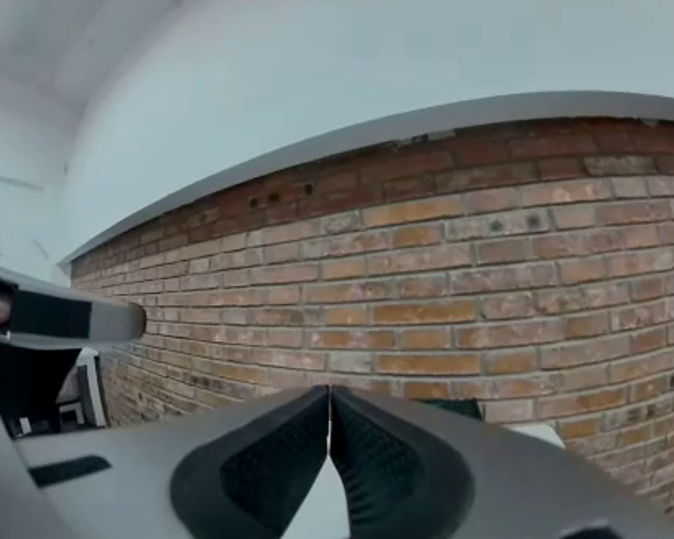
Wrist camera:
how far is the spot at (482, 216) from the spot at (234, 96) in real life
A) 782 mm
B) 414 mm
A
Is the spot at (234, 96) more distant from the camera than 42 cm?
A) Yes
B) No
A
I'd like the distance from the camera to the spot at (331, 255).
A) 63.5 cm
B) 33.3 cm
A
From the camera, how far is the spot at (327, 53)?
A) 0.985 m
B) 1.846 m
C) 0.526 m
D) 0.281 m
C
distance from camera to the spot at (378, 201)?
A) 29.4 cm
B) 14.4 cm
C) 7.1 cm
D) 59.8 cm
D
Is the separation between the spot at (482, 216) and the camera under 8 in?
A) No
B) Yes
A
